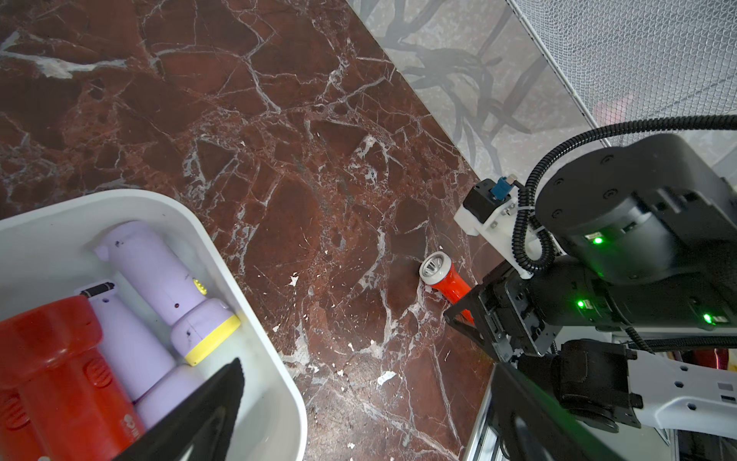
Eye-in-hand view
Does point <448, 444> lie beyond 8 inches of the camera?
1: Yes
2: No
1
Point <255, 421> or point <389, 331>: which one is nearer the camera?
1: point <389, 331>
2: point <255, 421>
2
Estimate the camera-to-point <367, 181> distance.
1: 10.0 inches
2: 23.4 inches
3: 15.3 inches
3
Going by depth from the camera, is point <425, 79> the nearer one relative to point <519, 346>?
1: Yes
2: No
2
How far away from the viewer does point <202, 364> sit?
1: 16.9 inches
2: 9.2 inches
2
